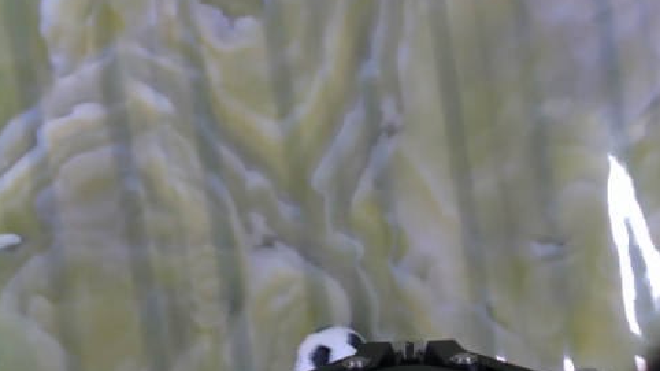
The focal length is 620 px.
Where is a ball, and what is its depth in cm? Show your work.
Position in the image: (327, 345)
Edge pixels: (296, 357), (359, 334)
Span in pixels = √((359 − 296)² + (357 − 334)²) = 67 px
Actual span ≈ 3.0 cm
Distance = focal length × actual span / span in pixels = 620 × 3.0 / 67 = 27.8 cm
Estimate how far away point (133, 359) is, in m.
0.30
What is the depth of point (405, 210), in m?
0.30
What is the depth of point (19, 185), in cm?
29.6
